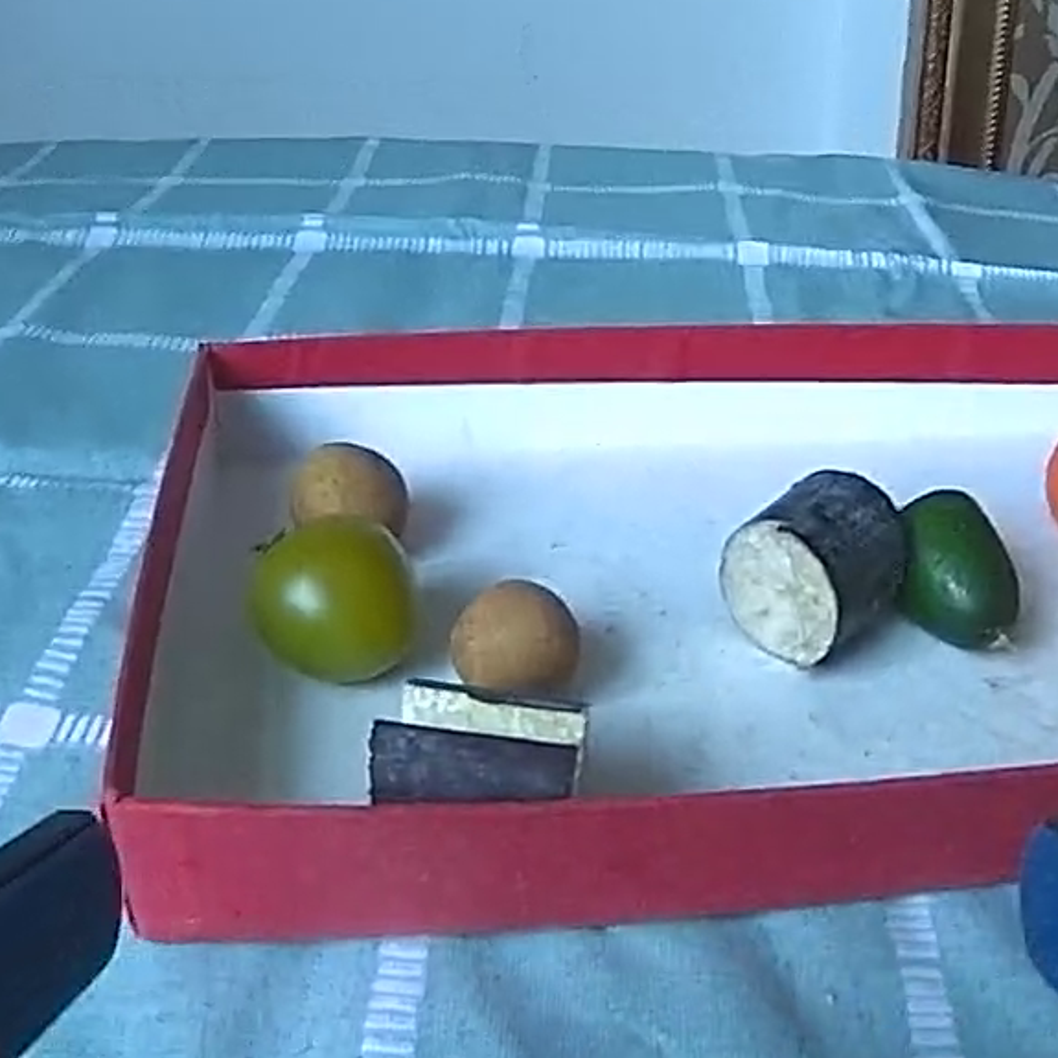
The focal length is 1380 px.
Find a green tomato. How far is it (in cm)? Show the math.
Location: (332, 598)
Edge pixels: (249, 599), (414, 599)
Span in pixels = 414 − 249 = 165 px
Real span ≈ 3.3 cm
Depth = focal length × real span / span in pixels = 1380 × 3.3 / 165 = 27.6 cm
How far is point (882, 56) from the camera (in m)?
0.884
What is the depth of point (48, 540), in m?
0.330
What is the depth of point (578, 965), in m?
0.220
